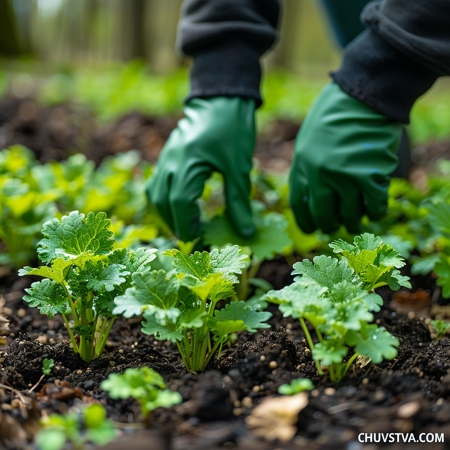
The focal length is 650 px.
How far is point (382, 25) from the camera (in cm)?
64.2
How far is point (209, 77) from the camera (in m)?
0.731
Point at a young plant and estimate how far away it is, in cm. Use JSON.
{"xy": [192, 303], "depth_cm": 48.4}
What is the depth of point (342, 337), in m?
0.450
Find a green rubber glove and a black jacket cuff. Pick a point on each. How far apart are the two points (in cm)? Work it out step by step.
Green rubber glove: pixel (342, 162), depth ≈ 65.3 cm
Black jacket cuff: pixel (382, 76), depth ≈ 65.5 cm
Offset in the image plane ≈ 9.7 cm
Depth offset = 65.5 - 65.3 = 0.2 cm
Straight-line distance = sqrt(offset in the image plane^2 + depth offset^2) = sqrt(9.7^2 + 0.2^2) = 9.7 cm
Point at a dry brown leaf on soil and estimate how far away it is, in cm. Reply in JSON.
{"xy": [277, 416], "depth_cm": 41.6}
